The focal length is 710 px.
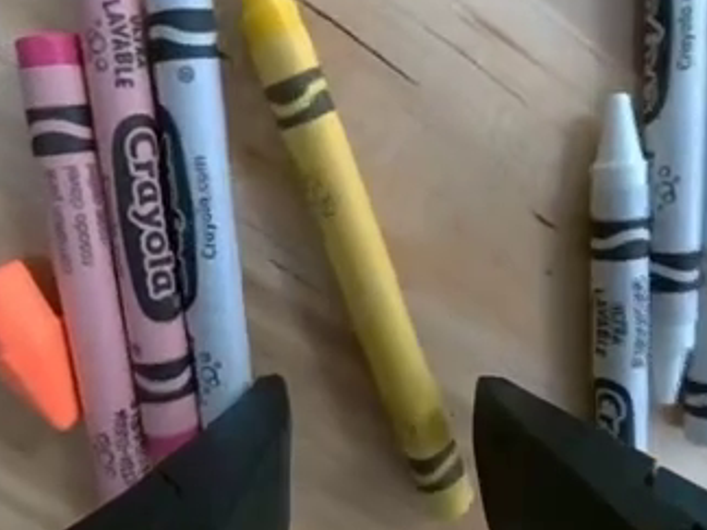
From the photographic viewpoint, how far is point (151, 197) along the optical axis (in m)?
0.10

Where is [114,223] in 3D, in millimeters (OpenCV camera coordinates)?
(-35, -6, 101)

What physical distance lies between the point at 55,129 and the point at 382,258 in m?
0.05

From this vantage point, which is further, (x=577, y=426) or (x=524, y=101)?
(x=524, y=101)

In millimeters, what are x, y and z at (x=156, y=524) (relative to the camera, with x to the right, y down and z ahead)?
(-17, 23, 60)

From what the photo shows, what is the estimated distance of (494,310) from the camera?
0.381ft

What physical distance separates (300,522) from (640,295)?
67 mm

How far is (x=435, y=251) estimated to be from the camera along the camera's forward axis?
4.44 inches

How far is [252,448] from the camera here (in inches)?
3.01

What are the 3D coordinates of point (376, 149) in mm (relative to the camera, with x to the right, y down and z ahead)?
(3, -18, 109)

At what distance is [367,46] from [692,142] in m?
0.05

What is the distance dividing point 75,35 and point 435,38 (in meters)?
0.05

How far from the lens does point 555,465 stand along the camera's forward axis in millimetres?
76

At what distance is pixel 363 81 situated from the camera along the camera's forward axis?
4.20 inches

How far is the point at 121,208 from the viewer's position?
0.10 m

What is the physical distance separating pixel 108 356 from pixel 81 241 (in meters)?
0.02

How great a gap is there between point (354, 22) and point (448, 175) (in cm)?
2.7

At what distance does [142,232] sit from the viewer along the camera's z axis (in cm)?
10.1

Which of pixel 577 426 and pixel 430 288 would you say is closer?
pixel 577 426

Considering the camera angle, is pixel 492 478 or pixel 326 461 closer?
pixel 492 478

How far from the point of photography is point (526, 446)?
83mm
